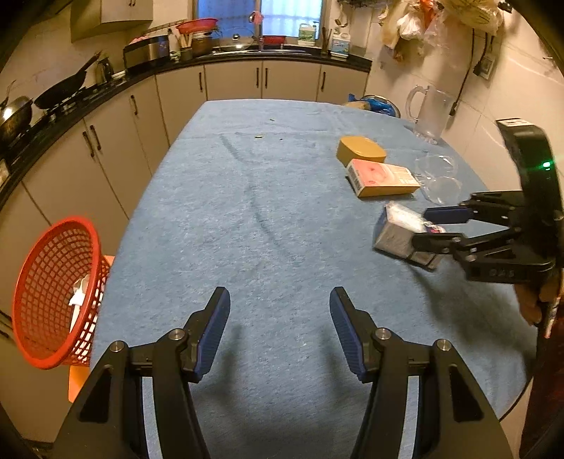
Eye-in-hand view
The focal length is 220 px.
Pixel column 335, row 222 has a depth from the camera of 227 mm.
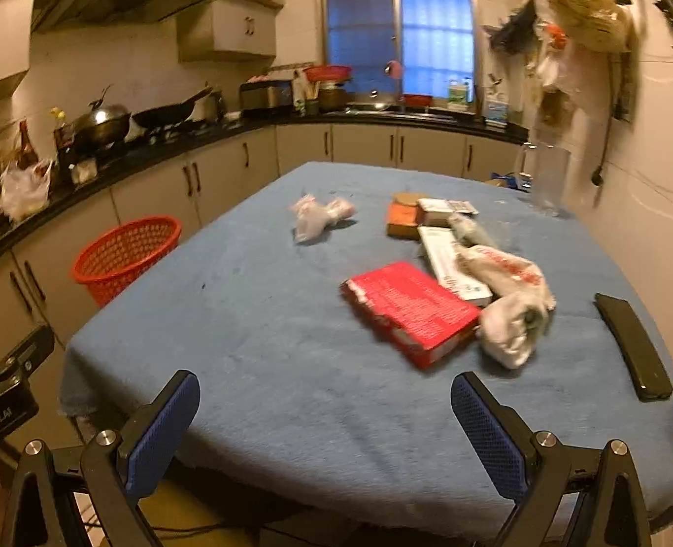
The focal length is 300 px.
Pixel column 395, row 388 has a depth from the camera of 209 mm.
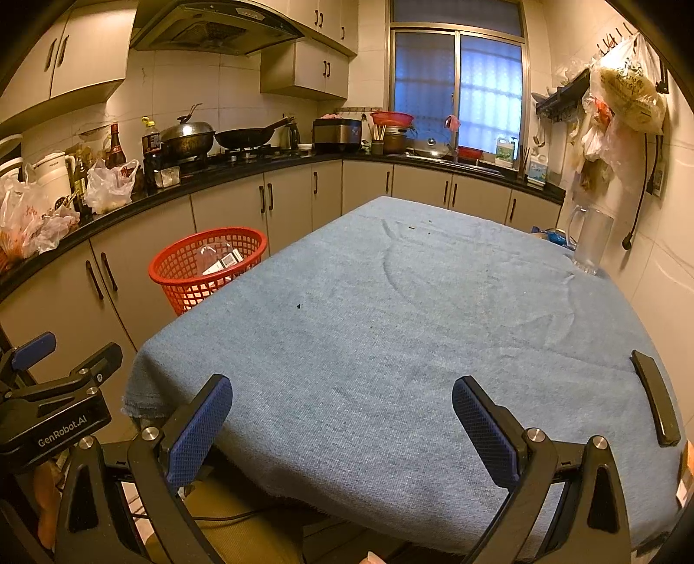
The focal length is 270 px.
Pixel column 462, row 250 has a depth from the camera of 437 mm.
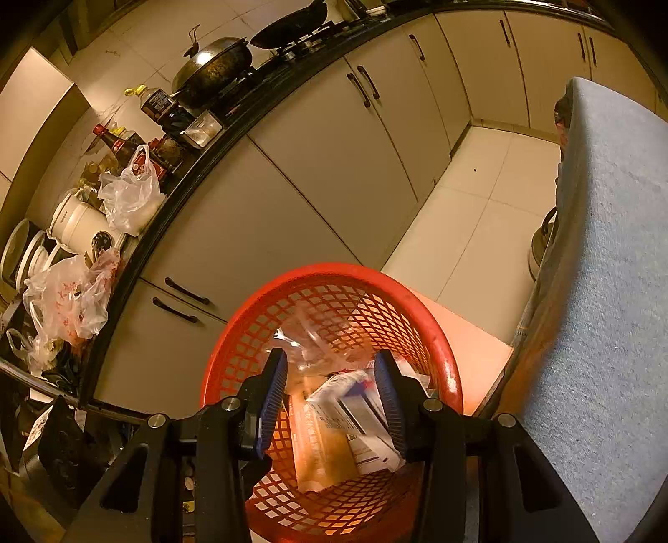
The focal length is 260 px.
Pixel column 479, row 364 has a depth from the camera of 248 mm.
